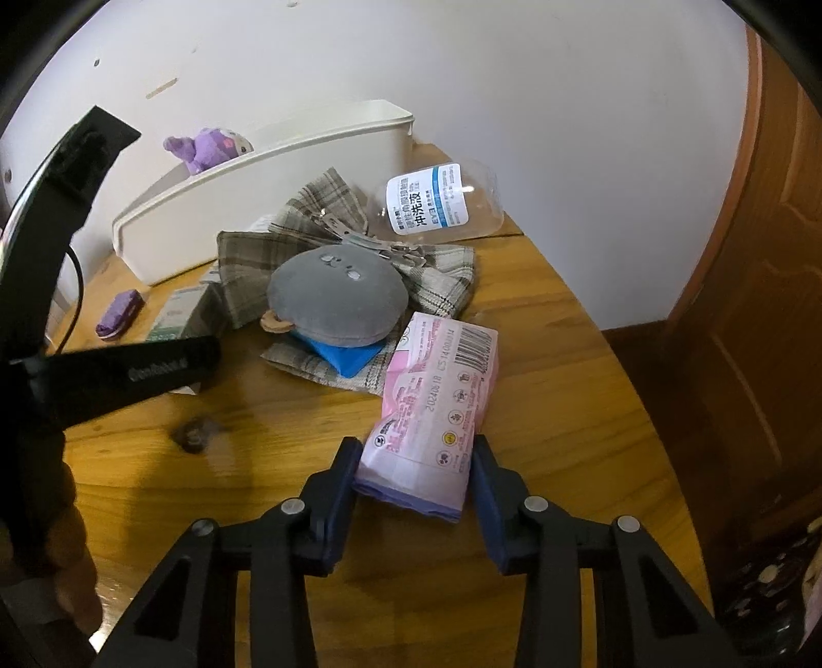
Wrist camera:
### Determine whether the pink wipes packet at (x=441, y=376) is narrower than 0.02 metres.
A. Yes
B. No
B

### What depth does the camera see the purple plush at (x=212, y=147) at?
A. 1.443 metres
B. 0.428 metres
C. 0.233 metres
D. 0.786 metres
C

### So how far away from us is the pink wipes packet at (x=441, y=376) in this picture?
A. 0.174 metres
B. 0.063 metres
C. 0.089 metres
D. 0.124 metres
D

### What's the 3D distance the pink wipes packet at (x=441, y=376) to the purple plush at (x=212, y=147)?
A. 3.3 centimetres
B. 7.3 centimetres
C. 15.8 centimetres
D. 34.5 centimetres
D

